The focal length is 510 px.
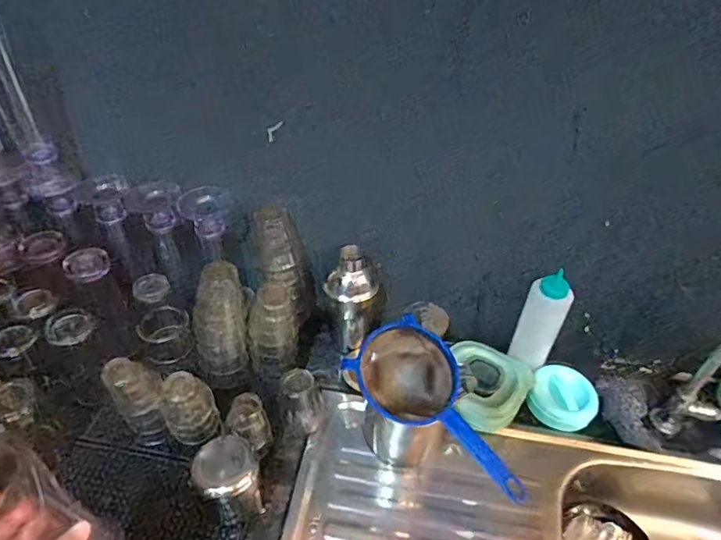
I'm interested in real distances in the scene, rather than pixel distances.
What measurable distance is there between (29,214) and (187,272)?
0.245 m

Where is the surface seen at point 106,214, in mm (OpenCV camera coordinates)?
(-388, -86, 788)

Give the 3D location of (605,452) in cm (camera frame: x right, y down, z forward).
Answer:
(35.7, 26.6, 73.6)

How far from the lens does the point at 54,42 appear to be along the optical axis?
683 mm

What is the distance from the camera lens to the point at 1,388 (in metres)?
0.647

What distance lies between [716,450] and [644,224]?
372 millimetres

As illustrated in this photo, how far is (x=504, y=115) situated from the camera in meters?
0.668

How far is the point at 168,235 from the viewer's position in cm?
77.3

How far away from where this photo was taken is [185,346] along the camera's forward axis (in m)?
0.815

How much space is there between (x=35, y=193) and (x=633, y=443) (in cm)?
94.3

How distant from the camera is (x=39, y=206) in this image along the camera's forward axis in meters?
0.775

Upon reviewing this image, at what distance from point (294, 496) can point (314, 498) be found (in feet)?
0.084

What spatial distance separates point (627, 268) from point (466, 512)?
0.429 metres

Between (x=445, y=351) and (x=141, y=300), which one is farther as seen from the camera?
(x=141, y=300)

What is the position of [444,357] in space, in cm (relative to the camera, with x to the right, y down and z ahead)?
(11.1, 11.7, 67.7)

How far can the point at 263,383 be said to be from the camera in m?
0.798

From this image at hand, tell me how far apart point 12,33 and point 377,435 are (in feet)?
2.369

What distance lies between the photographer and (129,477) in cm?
65.9

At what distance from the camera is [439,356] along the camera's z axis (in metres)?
0.679

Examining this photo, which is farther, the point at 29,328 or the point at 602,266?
the point at 602,266

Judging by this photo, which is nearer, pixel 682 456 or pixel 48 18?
pixel 48 18
